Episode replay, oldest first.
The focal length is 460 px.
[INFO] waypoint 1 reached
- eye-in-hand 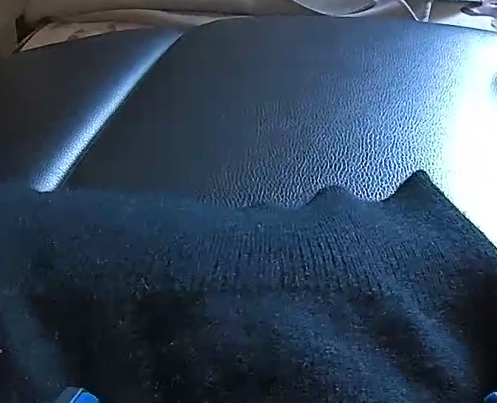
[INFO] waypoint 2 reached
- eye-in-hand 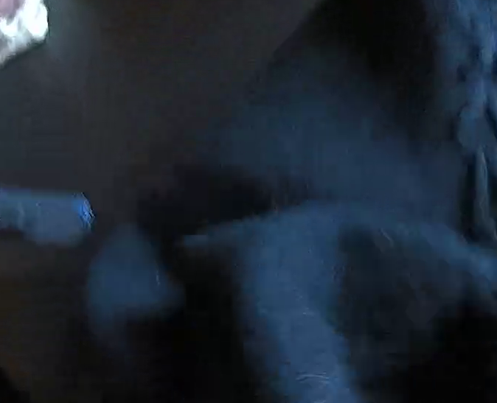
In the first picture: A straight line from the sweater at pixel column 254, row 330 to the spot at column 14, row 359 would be 7 centimeters long.
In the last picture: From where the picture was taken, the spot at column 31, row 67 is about 42 centimeters away.
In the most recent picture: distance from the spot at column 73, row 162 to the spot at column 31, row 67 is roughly 19 centimeters
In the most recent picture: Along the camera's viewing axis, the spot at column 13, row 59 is 45 centimeters out.
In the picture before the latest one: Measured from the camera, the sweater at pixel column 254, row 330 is 11 centimeters away.
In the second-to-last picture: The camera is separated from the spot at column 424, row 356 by 11 centimeters.
